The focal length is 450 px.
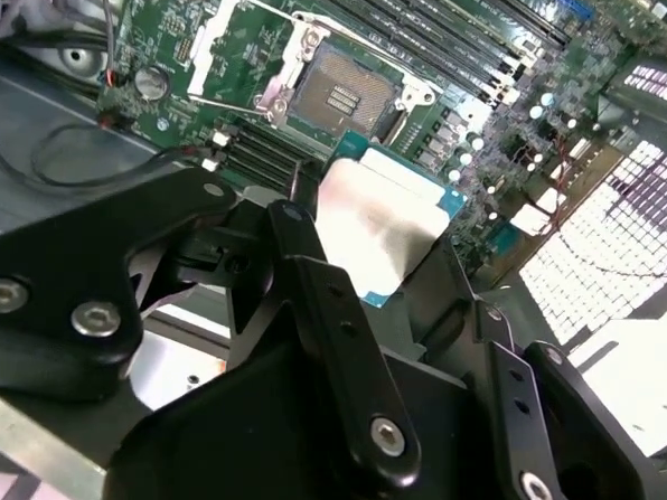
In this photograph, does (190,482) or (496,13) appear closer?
(190,482)

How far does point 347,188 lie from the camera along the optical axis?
14.7 cm

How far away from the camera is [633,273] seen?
0.683ft

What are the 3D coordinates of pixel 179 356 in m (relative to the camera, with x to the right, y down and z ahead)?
(-0.141, 0.098, 0.405)

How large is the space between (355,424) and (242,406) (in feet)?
0.057

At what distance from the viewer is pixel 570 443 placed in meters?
0.099

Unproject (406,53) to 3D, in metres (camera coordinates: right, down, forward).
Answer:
(0.045, -0.120, 0.270)

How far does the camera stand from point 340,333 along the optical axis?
7.9cm

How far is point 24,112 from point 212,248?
0.771 feet

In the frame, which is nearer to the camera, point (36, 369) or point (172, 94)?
point (36, 369)

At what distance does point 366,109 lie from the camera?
28.7 centimetres

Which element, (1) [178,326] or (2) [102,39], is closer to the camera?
(1) [178,326]

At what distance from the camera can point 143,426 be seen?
6.1 centimetres

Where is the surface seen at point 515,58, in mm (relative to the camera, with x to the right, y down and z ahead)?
(112, -118, 272)

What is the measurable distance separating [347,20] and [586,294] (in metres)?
0.203

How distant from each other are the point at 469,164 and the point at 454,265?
0.187m

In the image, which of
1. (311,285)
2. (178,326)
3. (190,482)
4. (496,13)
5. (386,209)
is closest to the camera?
(190,482)

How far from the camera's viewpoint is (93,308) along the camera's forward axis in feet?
0.219

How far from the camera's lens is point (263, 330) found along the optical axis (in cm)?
9.8

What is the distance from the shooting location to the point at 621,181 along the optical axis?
0.241m

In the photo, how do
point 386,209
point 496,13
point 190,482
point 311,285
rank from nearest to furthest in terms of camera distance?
1. point 190,482
2. point 311,285
3. point 386,209
4. point 496,13

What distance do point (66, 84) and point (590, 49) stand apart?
341mm

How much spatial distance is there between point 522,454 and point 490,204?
0.268 meters
